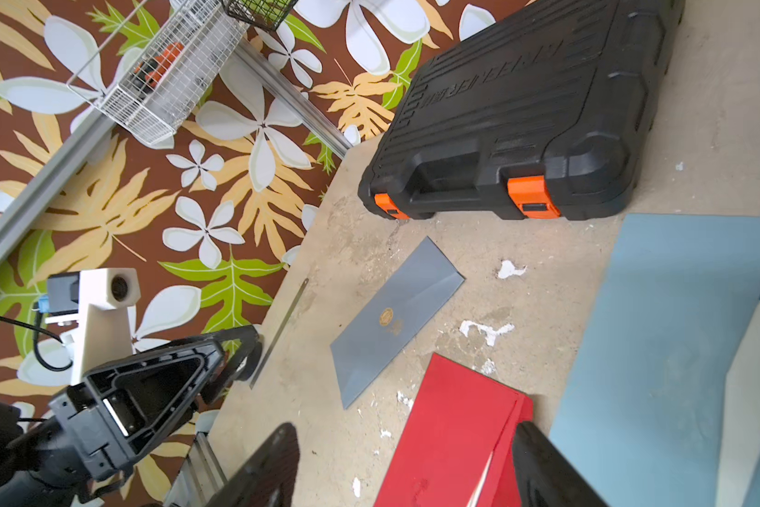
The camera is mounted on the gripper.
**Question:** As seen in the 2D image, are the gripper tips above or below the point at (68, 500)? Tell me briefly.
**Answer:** The gripper tips appear above the point at (68, 500) in the 2D image.

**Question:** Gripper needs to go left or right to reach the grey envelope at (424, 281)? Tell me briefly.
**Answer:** Right, no doubt.

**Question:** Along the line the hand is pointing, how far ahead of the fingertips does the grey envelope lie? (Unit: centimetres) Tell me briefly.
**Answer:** 29.2 cm from the fingertips.

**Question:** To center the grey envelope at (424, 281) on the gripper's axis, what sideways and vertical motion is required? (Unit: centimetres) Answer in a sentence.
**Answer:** You'd move 2.6 cm to the right and 11.5 cm down.

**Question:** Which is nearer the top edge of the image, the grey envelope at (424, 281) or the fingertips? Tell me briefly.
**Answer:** The grey envelope at (424, 281) is nearer the top of the image than the fingertips.

